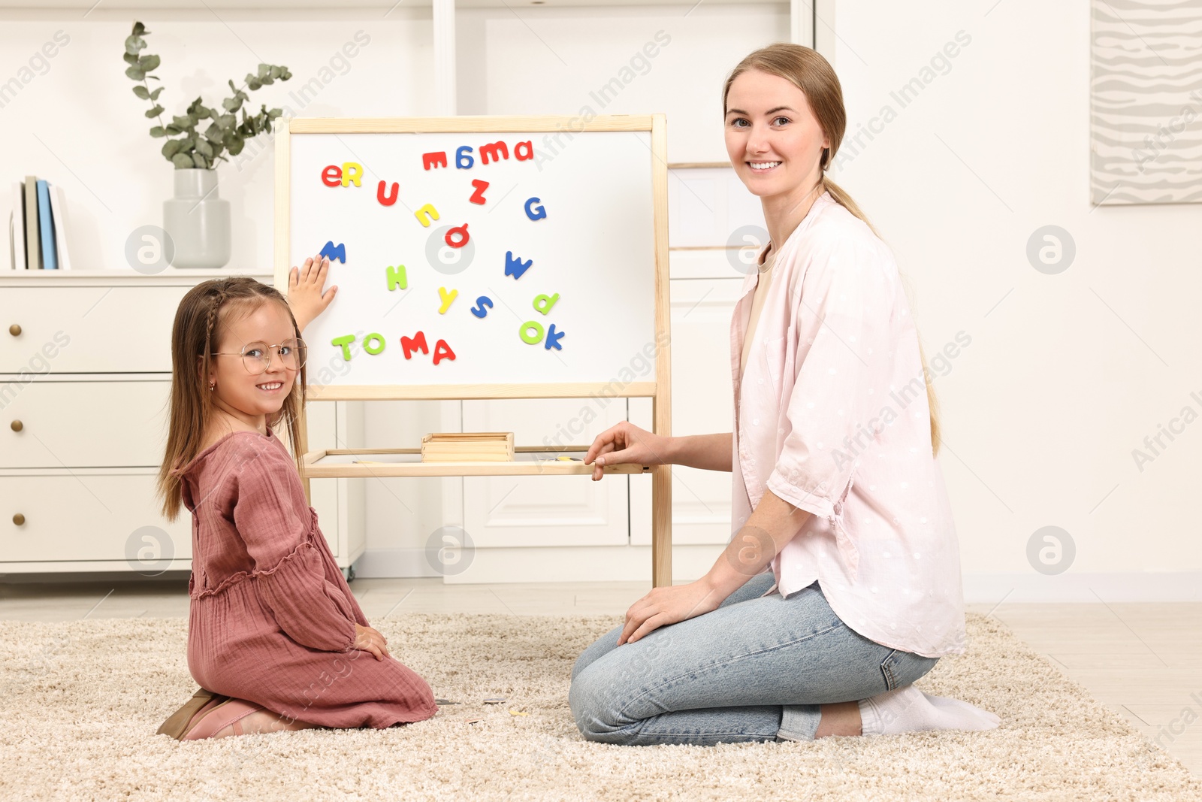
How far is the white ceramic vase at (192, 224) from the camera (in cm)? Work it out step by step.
Edge pixels: (196, 168), (196, 267)
Actual span ~ 26.0 cm
Apparent span = 267 - 168 = 99 px
Focal length ~ 1050 px
Depth = focal length * actual span / apparent span = 1050 * 26.0 / 99 = 275.8 cm
